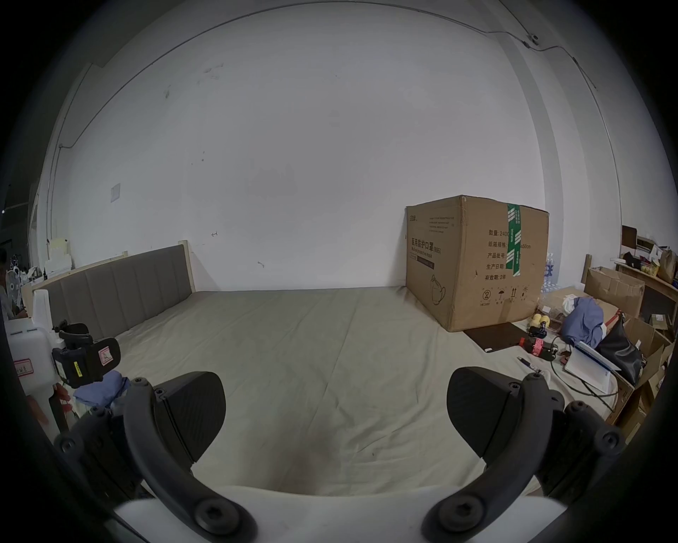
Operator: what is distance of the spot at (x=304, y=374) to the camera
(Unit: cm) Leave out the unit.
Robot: 49.5
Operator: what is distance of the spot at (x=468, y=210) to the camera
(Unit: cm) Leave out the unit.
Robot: 55.6
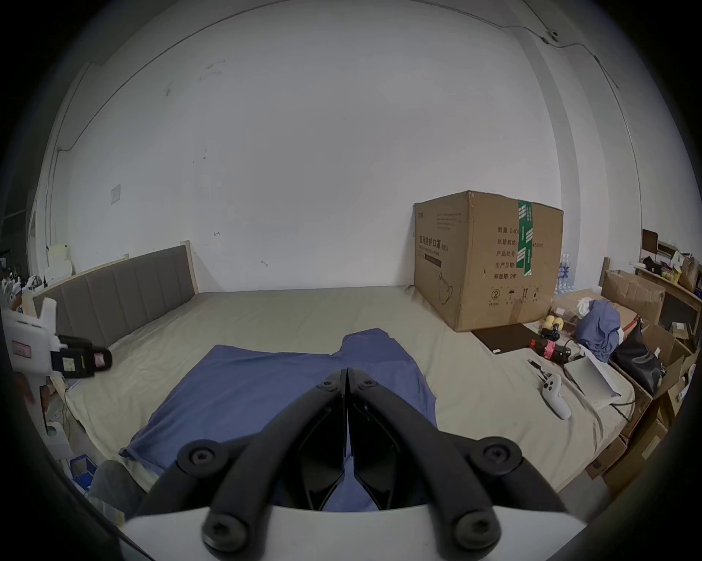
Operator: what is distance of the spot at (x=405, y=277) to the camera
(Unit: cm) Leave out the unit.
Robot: 124.9
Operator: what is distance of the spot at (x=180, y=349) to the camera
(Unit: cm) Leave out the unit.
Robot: 56.2
